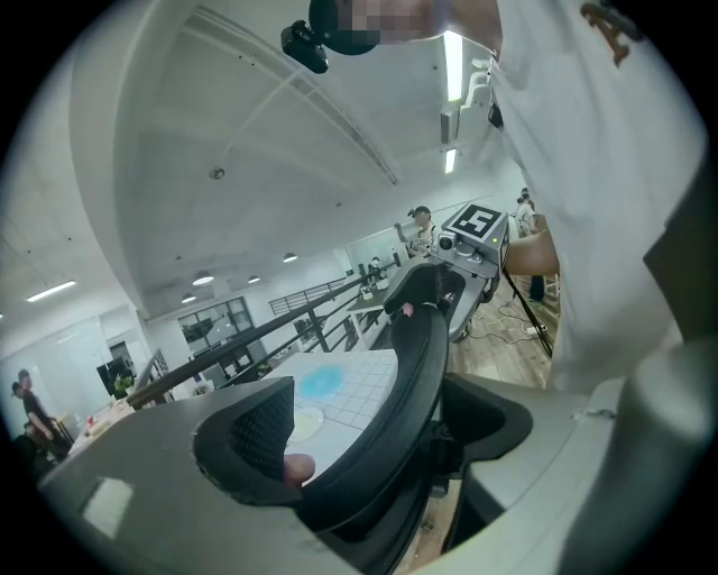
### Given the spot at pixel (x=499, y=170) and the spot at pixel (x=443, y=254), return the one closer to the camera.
The nearer one is the spot at pixel (x=443, y=254).

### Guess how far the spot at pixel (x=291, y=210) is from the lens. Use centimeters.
The camera is 415 centimeters from the spot at pixel (x=291, y=210).

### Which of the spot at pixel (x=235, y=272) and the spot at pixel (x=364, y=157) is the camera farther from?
It's the spot at pixel (x=235, y=272).

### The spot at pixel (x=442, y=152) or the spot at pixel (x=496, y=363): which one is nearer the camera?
Should be the spot at pixel (x=496, y=363).

